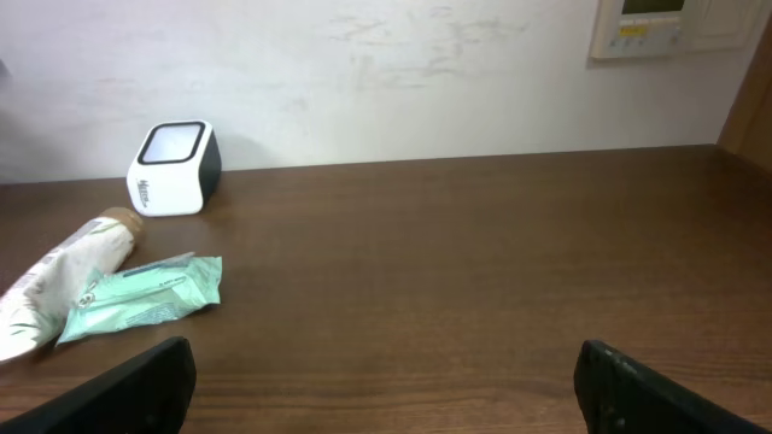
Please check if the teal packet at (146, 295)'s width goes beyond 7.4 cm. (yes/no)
No
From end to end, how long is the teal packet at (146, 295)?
~12.0 cm
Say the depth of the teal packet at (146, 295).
~32.7 cm
